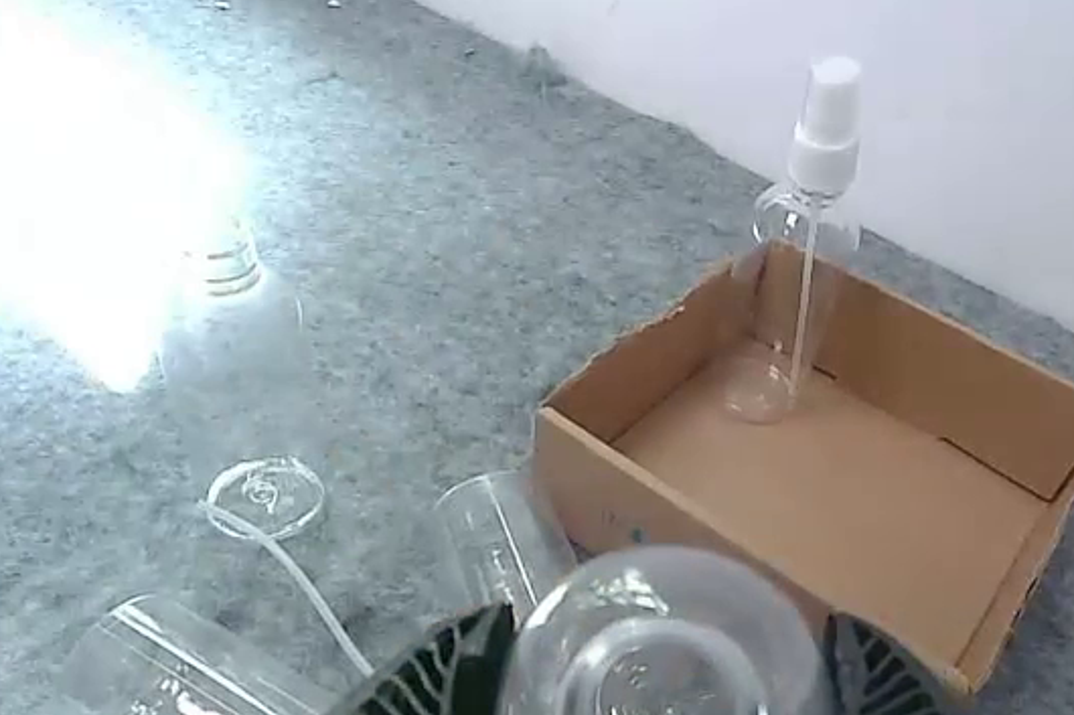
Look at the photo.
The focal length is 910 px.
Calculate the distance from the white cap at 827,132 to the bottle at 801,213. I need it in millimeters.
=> 34 millimeters.
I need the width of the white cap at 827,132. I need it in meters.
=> 0.019 meters.
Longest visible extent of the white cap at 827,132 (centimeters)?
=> 4.3 centimeters.
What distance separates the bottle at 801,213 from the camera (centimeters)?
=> 33.3 centimeters.
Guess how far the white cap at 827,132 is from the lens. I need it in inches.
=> 12.0 inches.
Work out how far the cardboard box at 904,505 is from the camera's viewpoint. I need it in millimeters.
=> 368 millimeters.
